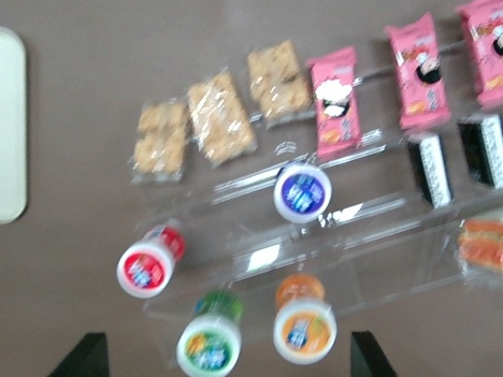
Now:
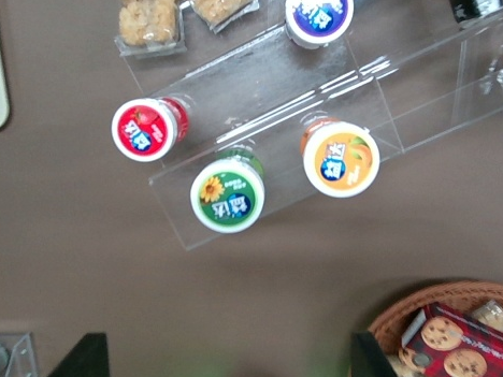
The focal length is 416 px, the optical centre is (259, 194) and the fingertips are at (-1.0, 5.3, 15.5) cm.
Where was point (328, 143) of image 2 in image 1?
[295, 317]
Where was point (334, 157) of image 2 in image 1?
[299, 328]
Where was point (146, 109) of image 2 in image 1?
[149, 255]
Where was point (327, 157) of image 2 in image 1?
[293, 328]
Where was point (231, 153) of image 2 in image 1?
[217, 303]
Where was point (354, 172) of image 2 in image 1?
[314, 342]
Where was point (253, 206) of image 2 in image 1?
[230, 358]
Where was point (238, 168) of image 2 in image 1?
[222, 328]
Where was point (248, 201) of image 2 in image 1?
[227, 353]
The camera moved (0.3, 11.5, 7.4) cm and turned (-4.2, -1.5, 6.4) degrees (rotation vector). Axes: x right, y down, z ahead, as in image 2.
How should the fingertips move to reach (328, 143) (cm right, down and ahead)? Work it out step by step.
Same point in image 1: (295, 317)
Lens distortion: small
Without the rotation = (295, 317) rotated by (4.2, 1.5, -6.4) degrees = (317, 280)
Shift in y = 280 - 143 = 137 px
Pixels from centre = 280 - 194 = 86 px
Depth = (focal length × move down - pixels from centre × move ahead) / shift = (416 × 11.5 - 86 × 7.4) / 137 = (4784 - 636.4) / 137 = 4147.6 / 137 = 30.3 cm
Right of the camera = (x - centre x) × depth / focal length = (328 - 259) × 30.3 / 416 = 5.0 cm
Down from the camera = (y - centre y) × depth / focal length = (143 - 194) × 30.3 / 416 = -3.7 cm
Offset = (right, down, depth) - fingertips = (5.0, -3.7, 30.3) - (-1.0, 5.3, 15.5) = (6.0, -9.0, 14.8) cm
Between the fingers? no
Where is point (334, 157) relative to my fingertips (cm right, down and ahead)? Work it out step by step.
Same point in image 1: (299, 328)
Lens distortion: small
Without the rotation = (299, 328) rotated by (4.2, 1.5, -6.4) degrees = (322, 290)
Shift in y = 290 - 157 = 133 px
Pixels from centre = 290 - 194 = 96 px
Depth = (focal length × move down - pixels from centre × move ahead) / shift = (416 × 11.5 - 96 × 7.4) / 133 = (4784 - 710.4) / 133 = 4073.6 / 133 = 30.6 cm
Right of the camera = (x - centre x) × depth / focal length = (334 - 259) × 30.6 / 416 = 5.5 cm
Down from the camera = (y - centre y) × depth / focal length = (157 - 194) × 30.6 / 416 = -2.7 cm
Offset = (right, down, depth) - fingertips = (5.5, -2.7, 30.6) - (-1.0, 5.3, 15.5) = (6.5, -8.0, 15.1) cm
Between the fingers? no
